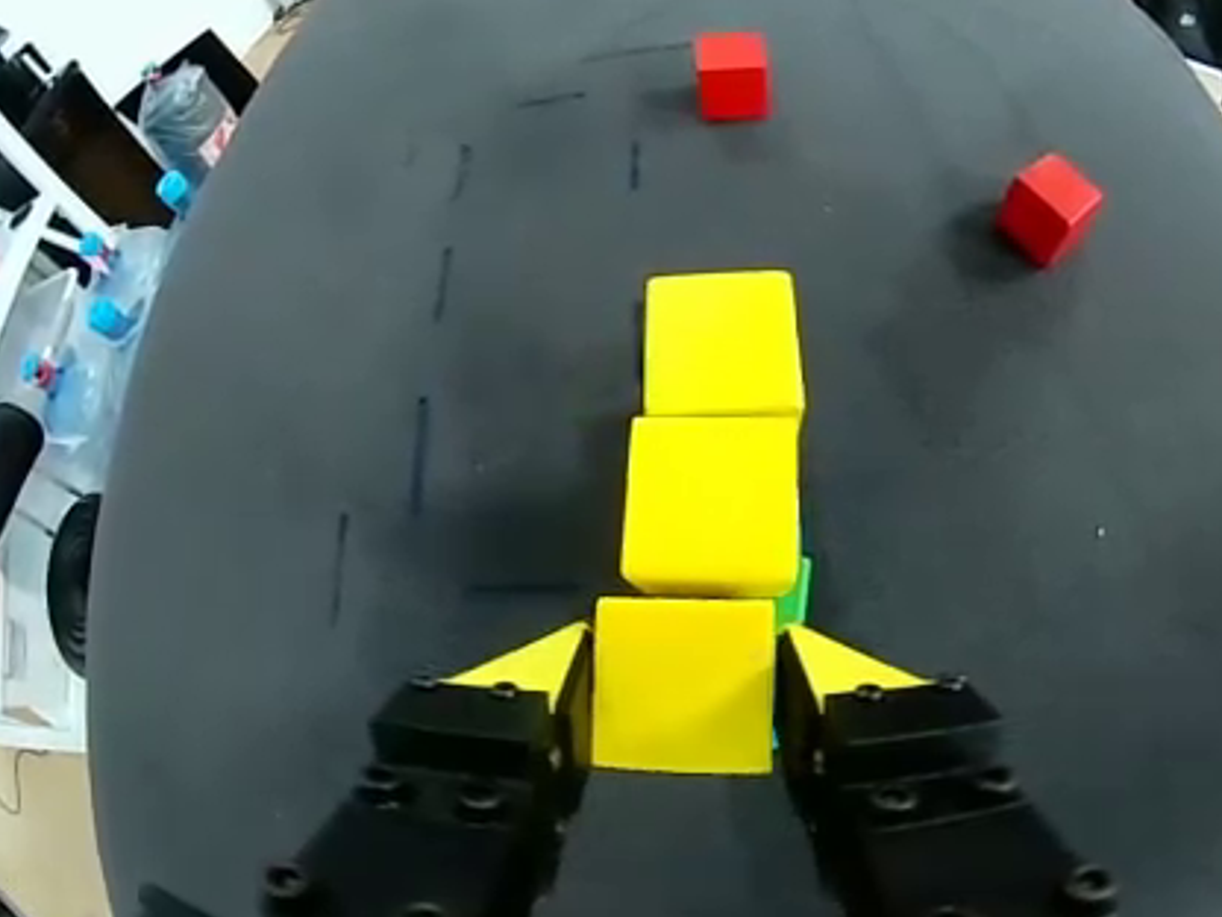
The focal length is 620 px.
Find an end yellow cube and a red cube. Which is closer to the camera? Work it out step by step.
End yellow cube: at (709, 518), depth ≈ 10.4 cm
Red cube: at (729, 60), depth ≈ 24.3 cm
Depths: 10.4 < 24.3
Closer: end yellow cube
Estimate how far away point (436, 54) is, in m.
0.322
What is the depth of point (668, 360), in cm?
12.0
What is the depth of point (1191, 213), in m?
0.231
